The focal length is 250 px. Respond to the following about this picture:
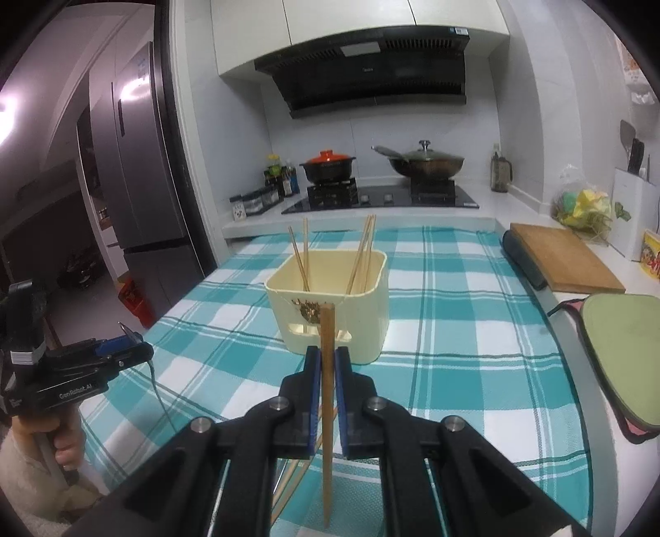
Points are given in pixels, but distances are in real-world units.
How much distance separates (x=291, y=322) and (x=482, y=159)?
1.241 m

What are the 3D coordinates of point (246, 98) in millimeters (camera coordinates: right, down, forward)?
(-406, -965, 998)

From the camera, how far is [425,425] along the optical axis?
2.67 inches

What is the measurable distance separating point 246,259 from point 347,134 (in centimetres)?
86.6

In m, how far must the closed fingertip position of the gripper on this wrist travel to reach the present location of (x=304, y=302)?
0.196

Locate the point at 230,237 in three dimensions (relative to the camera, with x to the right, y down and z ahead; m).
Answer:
(-0.390, -0.198, 0.981)

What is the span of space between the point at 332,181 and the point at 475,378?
0.935 meters

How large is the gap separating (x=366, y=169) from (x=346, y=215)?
564 mm

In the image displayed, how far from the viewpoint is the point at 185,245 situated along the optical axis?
1021 millimetres

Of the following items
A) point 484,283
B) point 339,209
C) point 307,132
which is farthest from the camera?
point 307,132

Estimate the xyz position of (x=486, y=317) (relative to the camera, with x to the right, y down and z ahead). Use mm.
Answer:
(281, 55, 375)

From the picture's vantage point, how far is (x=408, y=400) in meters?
0.287

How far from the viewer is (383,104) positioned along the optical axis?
3.261 ft

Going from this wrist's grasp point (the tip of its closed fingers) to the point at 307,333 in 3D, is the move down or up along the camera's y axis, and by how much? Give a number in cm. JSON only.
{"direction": "down", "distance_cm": 3.3}

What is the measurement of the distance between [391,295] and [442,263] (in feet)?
0.592

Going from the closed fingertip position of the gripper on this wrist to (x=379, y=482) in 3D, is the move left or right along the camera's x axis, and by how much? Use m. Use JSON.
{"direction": "right", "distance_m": 0.055}

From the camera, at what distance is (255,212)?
3.413 ft

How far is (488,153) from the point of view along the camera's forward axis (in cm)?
94.2

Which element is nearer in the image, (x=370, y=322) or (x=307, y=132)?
(x=370, y=322)

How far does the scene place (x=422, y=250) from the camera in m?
0.631

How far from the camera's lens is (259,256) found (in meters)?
0.772

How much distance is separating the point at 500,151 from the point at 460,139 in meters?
0.217

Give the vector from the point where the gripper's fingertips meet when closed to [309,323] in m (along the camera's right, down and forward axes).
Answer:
(-0.022, 0.014, 0.210)

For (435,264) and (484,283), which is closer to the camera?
(484,283)

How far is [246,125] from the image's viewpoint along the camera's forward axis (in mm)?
1044

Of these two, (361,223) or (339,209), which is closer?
(361,223)

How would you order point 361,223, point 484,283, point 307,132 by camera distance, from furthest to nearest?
point 307,132 → point 361,223 → point 484,283
